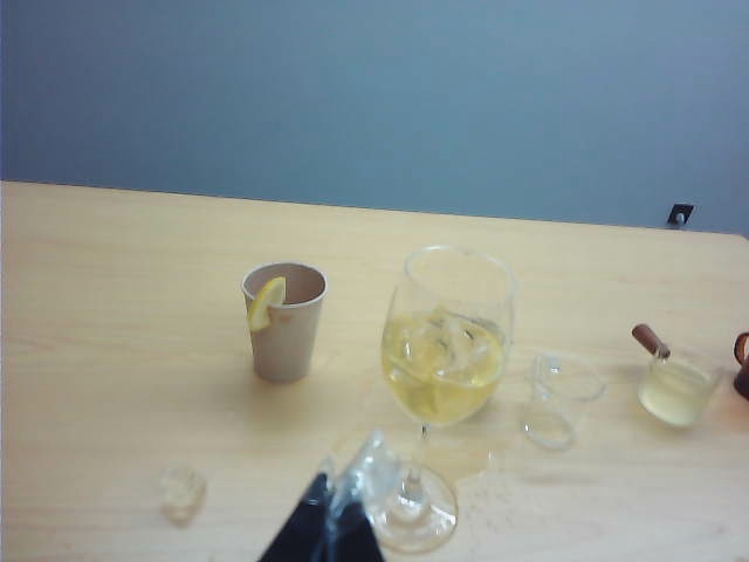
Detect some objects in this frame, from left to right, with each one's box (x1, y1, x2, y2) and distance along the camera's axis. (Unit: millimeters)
- beige paper cup: [241, 262, 327, 382], 467 mm
- lemon slice: [247, 276, 286, 331], 429 mm
- wine glass: [370, 246, 516, 553], 310 mm
- clear glass cup: [521, 352, 606, 450], 544 mm

